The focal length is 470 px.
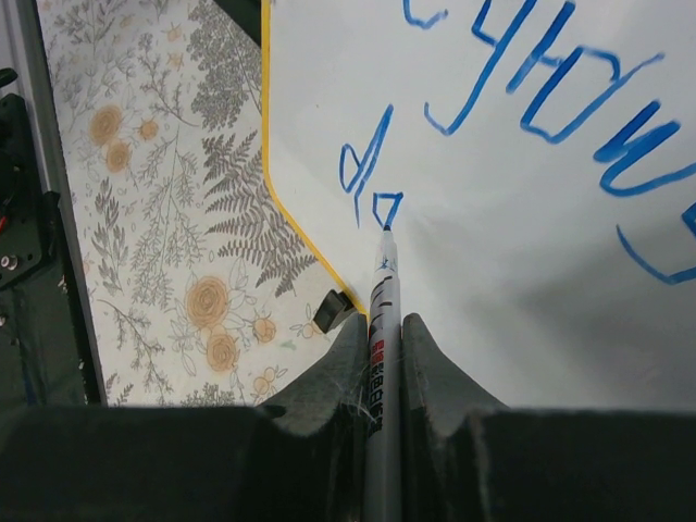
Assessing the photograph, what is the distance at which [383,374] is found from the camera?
9.9 centimetres

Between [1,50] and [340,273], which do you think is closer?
[340,273]

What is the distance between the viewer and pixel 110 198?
0.435 m

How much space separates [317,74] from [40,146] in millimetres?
388

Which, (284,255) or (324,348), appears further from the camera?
(284,255)

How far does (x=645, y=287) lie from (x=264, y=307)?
10.38 inches

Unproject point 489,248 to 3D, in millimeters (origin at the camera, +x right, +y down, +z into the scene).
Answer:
(56, -5, 181)

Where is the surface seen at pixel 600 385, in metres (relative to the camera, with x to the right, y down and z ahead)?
(0.091, 0.045, 0.161)

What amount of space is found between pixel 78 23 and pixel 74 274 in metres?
0.265

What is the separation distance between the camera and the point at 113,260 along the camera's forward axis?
0.419 metres

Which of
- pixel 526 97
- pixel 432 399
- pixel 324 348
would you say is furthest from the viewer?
pixel 324 348

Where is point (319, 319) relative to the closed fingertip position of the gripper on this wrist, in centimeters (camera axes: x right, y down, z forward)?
(-2.9, 1.6, 14.4)

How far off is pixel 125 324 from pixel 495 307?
1.051 ft

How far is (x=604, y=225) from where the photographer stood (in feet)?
0.437

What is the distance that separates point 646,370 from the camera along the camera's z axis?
14.2 cm

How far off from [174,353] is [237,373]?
6.1 cm

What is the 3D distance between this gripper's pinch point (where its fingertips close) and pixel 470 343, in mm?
83

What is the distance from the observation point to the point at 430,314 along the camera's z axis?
0.232 m

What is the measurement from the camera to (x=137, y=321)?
395 millimetres

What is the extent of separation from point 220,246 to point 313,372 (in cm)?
29.7

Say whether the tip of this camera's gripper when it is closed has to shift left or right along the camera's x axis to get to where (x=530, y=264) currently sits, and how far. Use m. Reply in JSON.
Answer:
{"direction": "right", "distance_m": 0.054}

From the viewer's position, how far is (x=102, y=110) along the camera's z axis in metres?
0.463

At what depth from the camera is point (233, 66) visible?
0.406 metres

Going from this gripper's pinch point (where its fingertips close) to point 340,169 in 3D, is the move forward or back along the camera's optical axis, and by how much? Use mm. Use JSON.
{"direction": "forward", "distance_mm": 100}

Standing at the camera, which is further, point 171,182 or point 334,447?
point 171,182

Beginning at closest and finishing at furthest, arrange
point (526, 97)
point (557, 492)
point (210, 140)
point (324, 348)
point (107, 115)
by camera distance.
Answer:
point (557, 492) < point (526, 97) < point (324, 348) < point (210, 140) < point (107, 115)

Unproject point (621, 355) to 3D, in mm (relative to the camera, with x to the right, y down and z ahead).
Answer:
(91, 31, 148)
